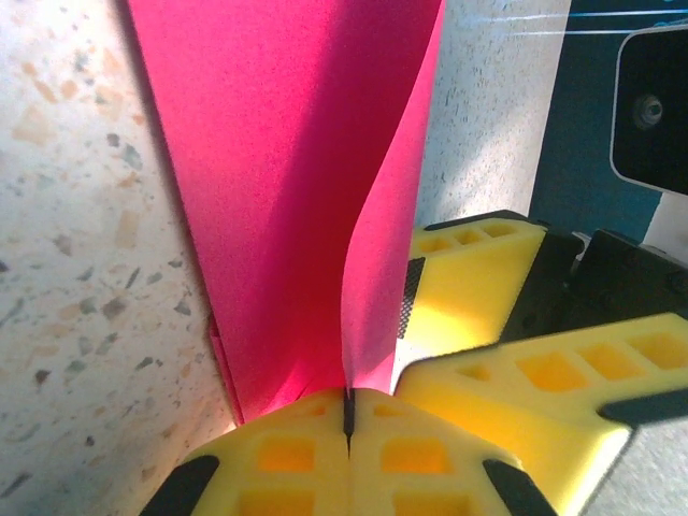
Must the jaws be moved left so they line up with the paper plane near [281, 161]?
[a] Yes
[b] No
[a]
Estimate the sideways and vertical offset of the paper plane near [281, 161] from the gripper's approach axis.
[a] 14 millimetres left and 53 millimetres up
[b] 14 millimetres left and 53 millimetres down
[a]
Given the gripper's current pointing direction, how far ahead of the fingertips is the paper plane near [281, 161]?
12 millimetres.
